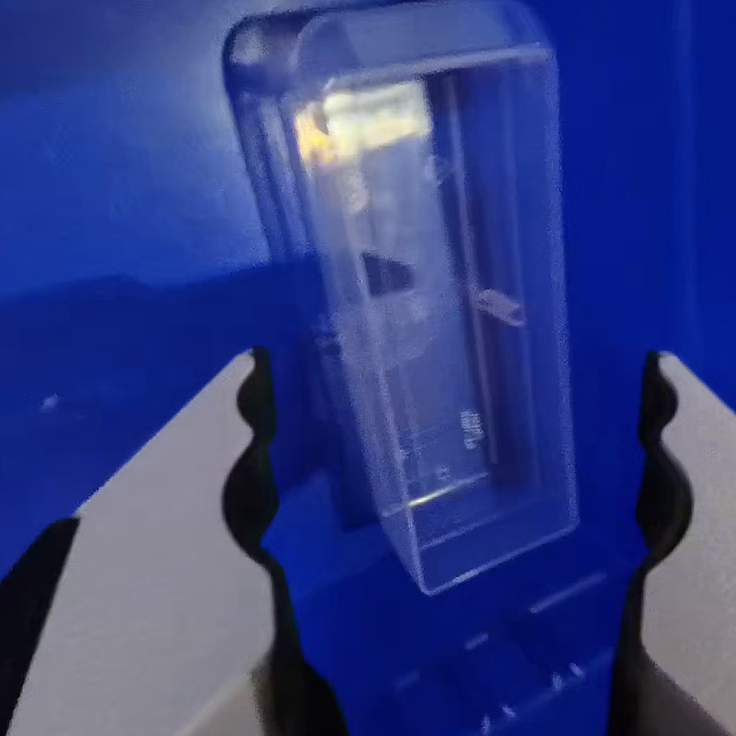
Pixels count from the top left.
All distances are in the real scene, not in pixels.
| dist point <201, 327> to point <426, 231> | 70 mm. |
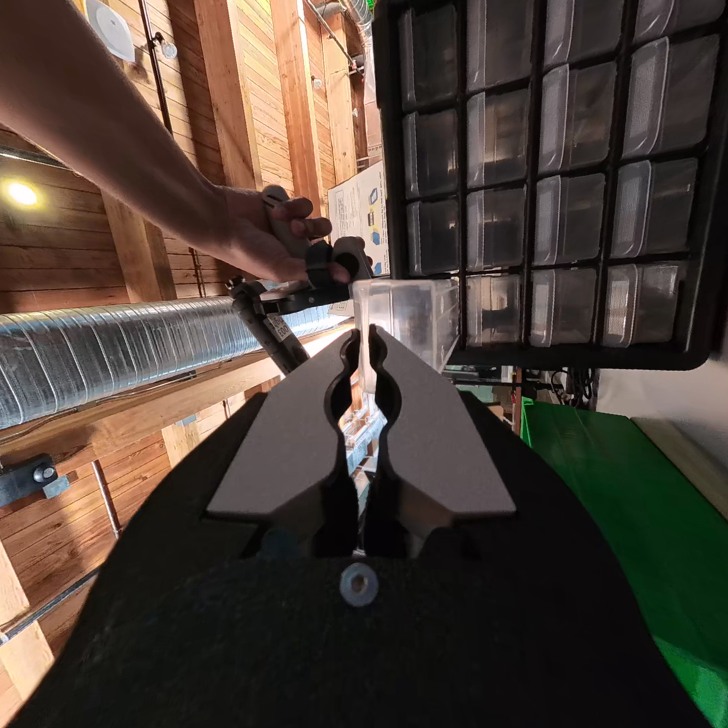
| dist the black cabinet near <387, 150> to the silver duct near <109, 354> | 1892 mm. |
